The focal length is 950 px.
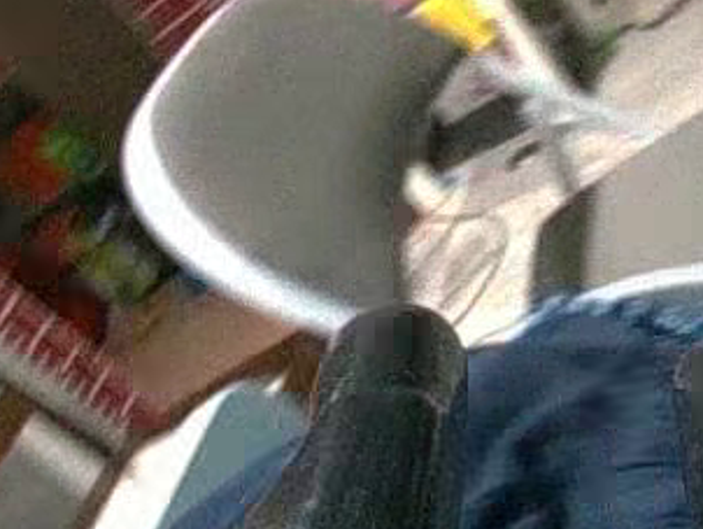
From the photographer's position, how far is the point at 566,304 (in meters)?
0.421

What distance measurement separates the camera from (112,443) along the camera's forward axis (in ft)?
3.934

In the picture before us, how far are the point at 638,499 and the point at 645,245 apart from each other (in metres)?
0.592

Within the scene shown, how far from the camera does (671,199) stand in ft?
2.559

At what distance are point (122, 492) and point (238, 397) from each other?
61.8cm

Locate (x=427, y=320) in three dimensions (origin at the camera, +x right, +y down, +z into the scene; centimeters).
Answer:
(0.8, 0.6, 9.3)

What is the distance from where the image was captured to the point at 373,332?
3.54 inches

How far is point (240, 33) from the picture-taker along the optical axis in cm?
77.0

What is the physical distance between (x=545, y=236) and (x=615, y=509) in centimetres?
71.6

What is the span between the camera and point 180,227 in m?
0.557

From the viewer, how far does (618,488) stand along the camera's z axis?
0.688 feet

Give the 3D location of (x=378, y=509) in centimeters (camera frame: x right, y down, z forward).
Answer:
(0.2, 1.7, 6.4)

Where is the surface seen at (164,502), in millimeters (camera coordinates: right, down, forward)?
(-87, 113, 460)

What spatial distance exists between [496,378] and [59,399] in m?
1.112

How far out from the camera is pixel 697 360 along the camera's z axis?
81 millimetres

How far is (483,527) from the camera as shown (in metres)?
0.214
